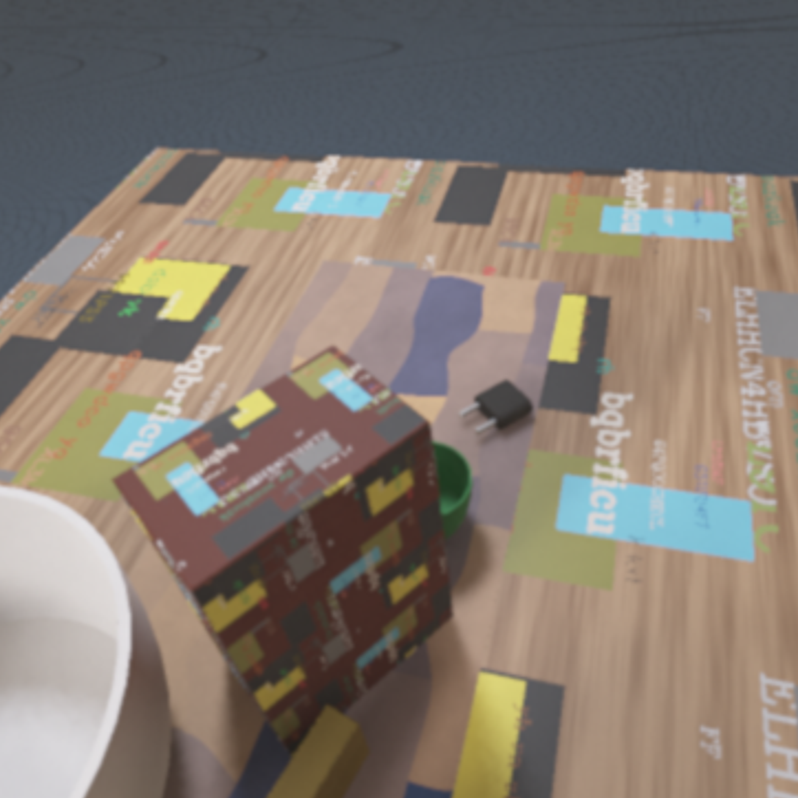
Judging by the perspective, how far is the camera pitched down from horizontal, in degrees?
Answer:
46
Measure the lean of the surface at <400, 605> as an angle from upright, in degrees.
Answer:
0
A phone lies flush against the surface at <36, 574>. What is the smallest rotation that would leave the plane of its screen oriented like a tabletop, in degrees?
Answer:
77
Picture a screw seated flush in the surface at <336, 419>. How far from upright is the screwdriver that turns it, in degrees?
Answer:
0
